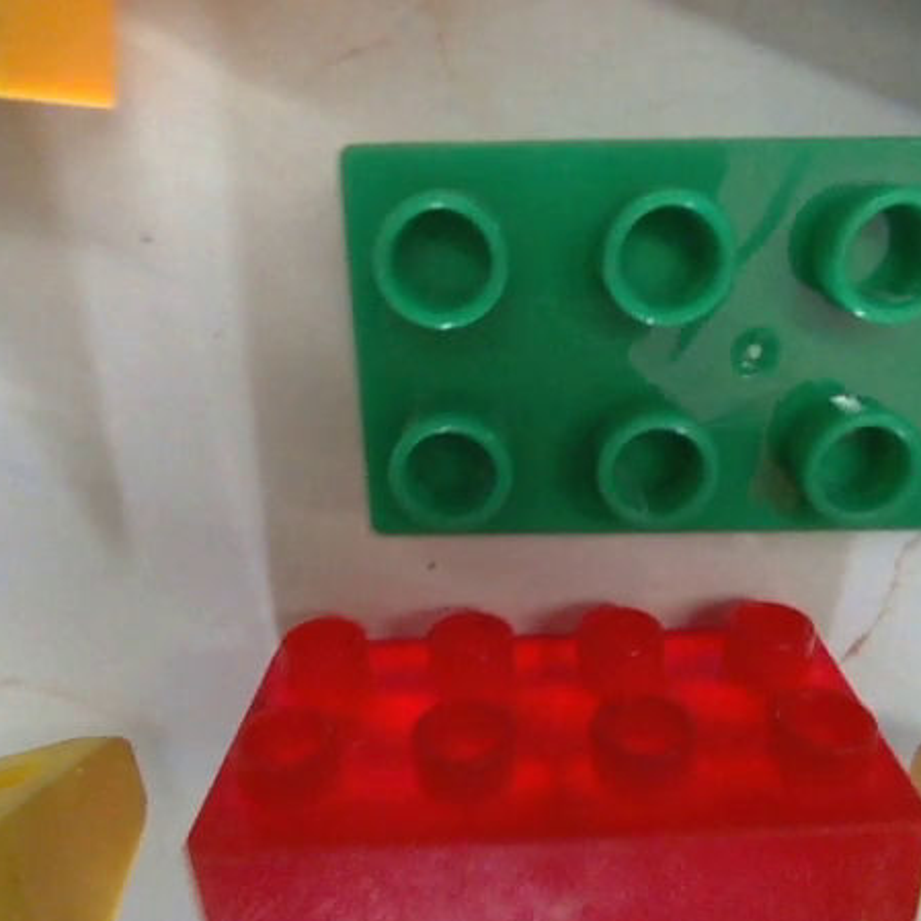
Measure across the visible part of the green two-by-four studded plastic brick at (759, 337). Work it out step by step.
True size ≈ 3.0 cm
Edges: (757, 140), (761, 529)
Size in pixels = √((761 − 757)² + (529 − 140)²) = 389 px
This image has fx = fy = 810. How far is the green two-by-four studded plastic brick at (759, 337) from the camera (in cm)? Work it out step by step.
Depth = focal length × true size ÷ size in pixels = 810 × 3.0 ÷ 389 = 6.2 cm
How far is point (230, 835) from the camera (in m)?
0.069
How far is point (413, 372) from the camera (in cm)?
6.2
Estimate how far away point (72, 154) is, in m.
0.075
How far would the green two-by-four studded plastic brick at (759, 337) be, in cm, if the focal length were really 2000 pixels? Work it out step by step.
Depth = focal length × true size ÷ size in pixels = 2000 × 3.0 ÷ 389 = 15.4 cm
